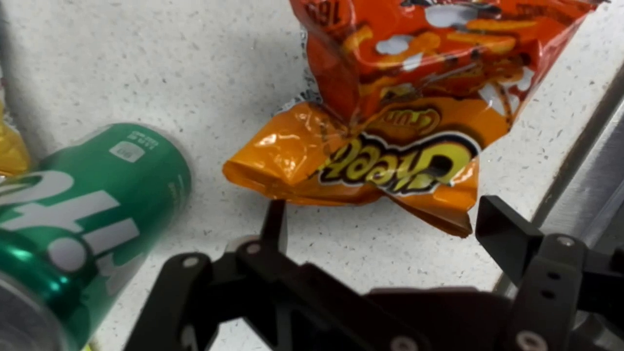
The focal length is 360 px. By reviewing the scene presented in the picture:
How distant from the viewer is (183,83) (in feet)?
0.559

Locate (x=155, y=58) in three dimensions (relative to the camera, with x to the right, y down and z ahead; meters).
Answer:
(-0.074, -0.053, 0.165)

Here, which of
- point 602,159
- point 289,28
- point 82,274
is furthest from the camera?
point 602,159

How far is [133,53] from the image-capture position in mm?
165

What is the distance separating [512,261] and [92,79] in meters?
0.200

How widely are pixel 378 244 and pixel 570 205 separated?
4.27 inches

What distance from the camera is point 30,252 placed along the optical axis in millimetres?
96

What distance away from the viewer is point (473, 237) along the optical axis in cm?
21.0

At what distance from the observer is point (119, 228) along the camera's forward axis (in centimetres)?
12.4

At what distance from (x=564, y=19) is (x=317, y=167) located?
0.290 ft

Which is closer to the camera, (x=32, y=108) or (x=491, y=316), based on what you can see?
(x=491, y=316)

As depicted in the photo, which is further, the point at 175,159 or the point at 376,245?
the point at 376,245

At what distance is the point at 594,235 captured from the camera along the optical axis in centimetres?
20.9

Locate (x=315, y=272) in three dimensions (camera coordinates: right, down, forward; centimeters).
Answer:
(0.0, 2.7, 9.3)

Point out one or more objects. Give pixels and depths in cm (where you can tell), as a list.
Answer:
- can [98, 215]: 11.9 cm
- snack bag [409, 117]
- tabletop [219, 58]: 16.5 cm

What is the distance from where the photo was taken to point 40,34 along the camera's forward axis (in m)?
0.161

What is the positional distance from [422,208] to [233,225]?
11.2cm

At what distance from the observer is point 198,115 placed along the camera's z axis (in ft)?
0.583
